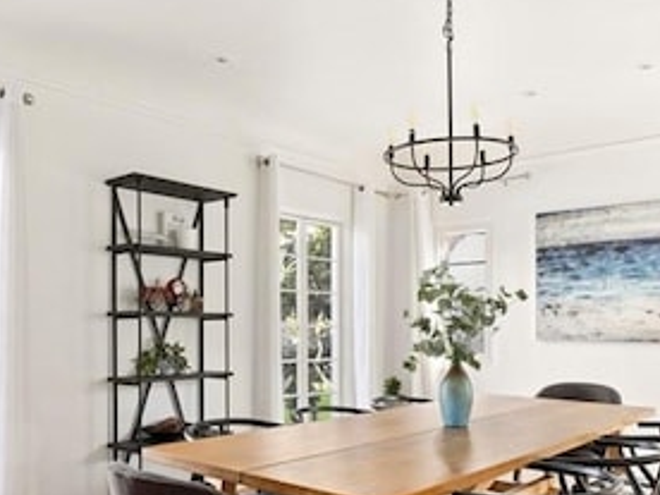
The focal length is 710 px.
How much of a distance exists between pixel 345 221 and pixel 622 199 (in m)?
2.28

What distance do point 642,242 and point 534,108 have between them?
138 centimetres

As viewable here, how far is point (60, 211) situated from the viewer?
428cm

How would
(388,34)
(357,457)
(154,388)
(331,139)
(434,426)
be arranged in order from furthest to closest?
(331,139)
(154,388)
(388,34)
(434,426)
(357,457)

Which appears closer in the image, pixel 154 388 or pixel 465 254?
pixel 154 388

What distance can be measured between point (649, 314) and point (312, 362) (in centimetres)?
264

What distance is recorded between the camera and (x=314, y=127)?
544cm

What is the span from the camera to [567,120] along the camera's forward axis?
197 inches

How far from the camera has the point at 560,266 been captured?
563 centimetres

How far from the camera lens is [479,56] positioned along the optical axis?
3.92m

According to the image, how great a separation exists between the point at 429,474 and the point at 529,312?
394cm

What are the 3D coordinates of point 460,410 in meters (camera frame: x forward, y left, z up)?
(3.05, -0.58, -0.72)

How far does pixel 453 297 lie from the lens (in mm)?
3004

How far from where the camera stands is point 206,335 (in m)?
4.98

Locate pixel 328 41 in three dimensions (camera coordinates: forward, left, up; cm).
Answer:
(382, 0, 105)

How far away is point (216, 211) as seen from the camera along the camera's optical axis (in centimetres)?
513

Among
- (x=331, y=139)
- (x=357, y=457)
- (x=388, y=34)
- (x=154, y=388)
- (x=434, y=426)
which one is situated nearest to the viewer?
(x=357, y=457)

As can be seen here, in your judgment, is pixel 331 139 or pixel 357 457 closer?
pixel 357 457

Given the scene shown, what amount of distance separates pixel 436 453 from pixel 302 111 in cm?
310

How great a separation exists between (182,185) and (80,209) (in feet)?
2.10

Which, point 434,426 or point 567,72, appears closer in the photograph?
point 434,426

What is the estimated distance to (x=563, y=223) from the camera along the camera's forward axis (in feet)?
18.6

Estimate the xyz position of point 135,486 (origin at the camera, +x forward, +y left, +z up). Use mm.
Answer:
(1810, 505, -626)
